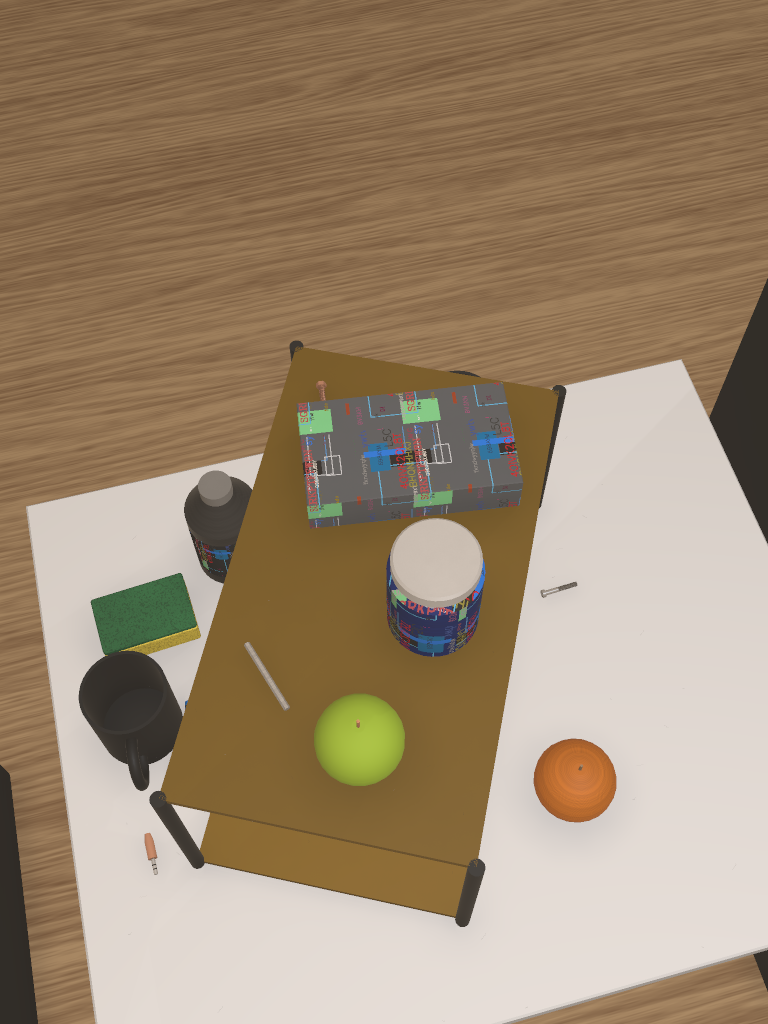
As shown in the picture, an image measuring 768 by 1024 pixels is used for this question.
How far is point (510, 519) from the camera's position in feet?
3.210

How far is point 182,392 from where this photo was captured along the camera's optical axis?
222.8 centimetres

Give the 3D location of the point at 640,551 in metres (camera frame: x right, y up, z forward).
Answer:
(0.254, -0.039, 1.190)

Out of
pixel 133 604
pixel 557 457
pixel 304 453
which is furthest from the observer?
pixel 557 457

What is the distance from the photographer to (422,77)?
2621 mm

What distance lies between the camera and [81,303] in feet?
7.645

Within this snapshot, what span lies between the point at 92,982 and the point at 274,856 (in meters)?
0.180

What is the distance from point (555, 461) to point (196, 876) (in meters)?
0.539

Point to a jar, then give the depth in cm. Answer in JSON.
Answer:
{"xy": [434, 587], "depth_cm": 83.5}

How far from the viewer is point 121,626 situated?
111.9 centimetres

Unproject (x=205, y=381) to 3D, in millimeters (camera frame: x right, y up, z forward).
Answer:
(-333, 243, 2240)

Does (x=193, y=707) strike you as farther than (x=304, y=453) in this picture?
No

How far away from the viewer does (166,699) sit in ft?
3.375

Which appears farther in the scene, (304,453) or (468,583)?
(304,453)

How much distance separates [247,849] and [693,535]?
0.528 metres

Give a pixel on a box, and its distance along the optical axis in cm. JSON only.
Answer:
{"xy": [408, 455], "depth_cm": 96.3}

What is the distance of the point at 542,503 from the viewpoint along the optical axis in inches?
47.90

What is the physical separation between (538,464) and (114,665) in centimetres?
41.1

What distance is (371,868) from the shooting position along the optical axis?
1038 mm
